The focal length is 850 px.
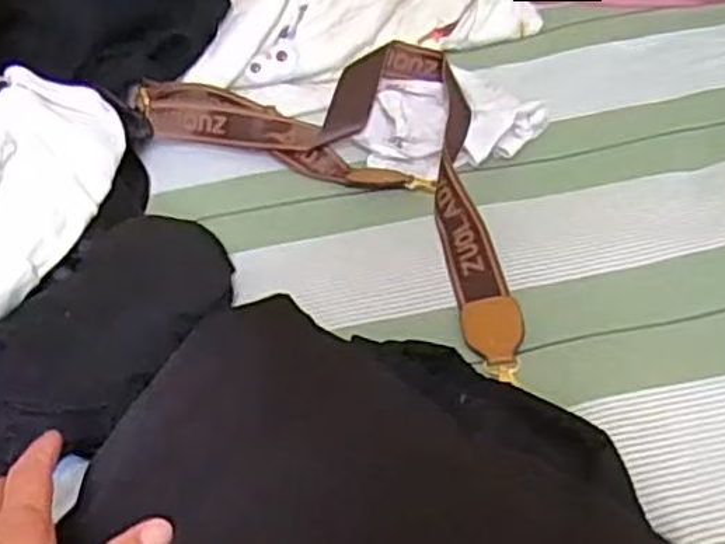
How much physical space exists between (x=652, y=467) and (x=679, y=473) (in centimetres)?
1.4

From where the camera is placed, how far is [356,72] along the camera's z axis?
30.40 inches

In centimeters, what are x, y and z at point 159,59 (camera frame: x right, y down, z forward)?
(-19.4, -20.3, 80.8)

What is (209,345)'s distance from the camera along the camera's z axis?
456mm

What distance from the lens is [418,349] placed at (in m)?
0.531

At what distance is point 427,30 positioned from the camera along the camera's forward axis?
0.888 metres

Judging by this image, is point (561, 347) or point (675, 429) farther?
point (561, 347)

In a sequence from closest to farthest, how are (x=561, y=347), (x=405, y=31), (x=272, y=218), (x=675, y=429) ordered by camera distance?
(x=675, y=429)
(x=561, y=347)
(x=272, y=218)
(x=405, y=31)

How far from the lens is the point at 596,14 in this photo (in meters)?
0.930

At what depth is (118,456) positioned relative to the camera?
0.428 meters

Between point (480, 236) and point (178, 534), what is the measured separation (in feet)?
1.111

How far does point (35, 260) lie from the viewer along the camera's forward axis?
0.592 metres

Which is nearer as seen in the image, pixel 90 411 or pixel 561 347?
pixel 90 411

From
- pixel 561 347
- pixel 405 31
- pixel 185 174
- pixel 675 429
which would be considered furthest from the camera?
pixel 405 31

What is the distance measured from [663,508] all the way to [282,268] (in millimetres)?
324

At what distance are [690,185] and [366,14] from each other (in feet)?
1.249

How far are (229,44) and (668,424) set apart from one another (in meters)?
0.549

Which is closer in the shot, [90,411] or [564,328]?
[90,411]

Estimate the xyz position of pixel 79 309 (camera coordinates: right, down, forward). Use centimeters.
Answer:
(-18.4, 2.4, 55.0)

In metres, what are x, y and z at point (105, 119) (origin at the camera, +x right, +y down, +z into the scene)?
(-0.208, -0.124, 0.688)

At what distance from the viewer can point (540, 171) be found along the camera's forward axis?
727 millimetres

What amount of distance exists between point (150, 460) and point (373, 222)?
0.329 m

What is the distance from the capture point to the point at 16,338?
1.756ft
